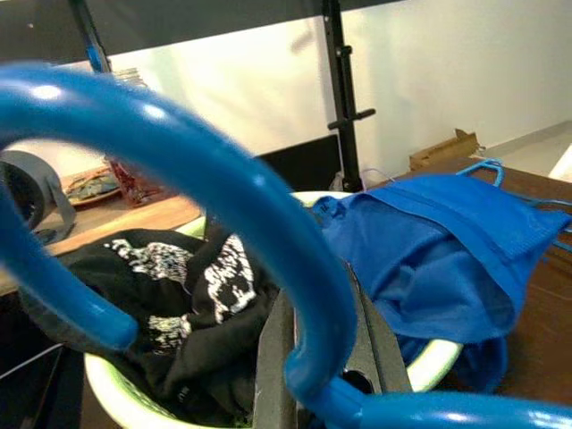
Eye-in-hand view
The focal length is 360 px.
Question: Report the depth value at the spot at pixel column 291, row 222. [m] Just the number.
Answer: 0.04

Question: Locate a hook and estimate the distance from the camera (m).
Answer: column 223, row 169, 0.04 meters

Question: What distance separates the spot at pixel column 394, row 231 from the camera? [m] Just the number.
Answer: 0.26

